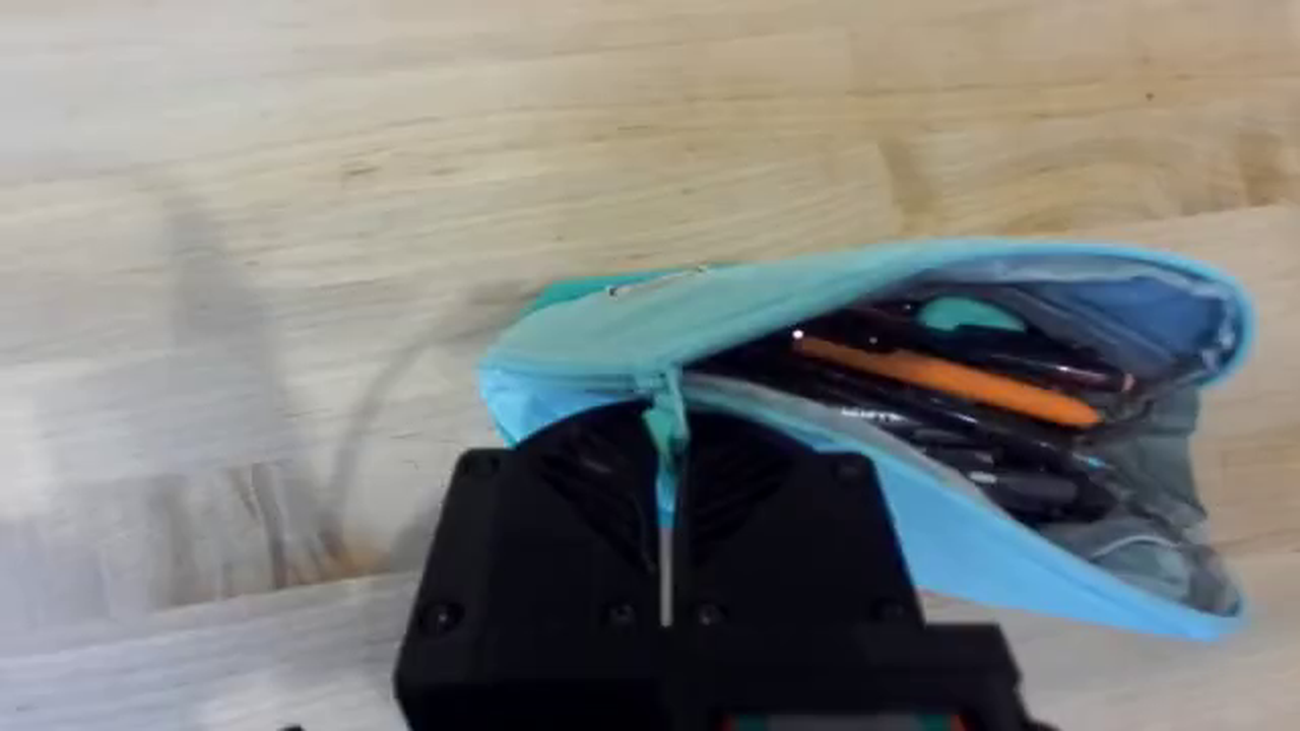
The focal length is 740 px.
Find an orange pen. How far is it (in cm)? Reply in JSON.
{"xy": [945, 380], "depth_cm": 24.7}
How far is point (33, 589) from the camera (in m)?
0.252
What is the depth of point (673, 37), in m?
0.286
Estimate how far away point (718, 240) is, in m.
0.282
